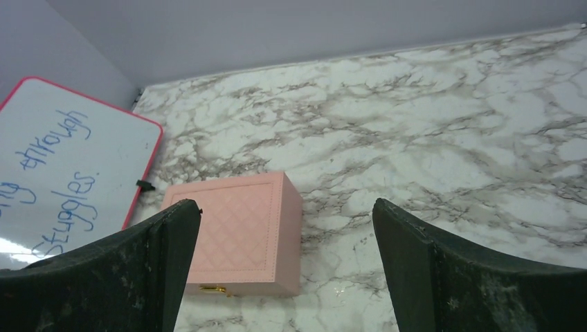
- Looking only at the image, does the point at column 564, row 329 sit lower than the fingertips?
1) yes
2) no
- 1
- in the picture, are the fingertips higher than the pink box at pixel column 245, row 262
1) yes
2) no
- 1
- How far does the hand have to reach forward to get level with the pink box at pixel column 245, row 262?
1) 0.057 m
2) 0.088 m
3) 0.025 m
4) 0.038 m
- 2
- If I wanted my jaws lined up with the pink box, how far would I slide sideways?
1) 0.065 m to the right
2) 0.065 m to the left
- 2
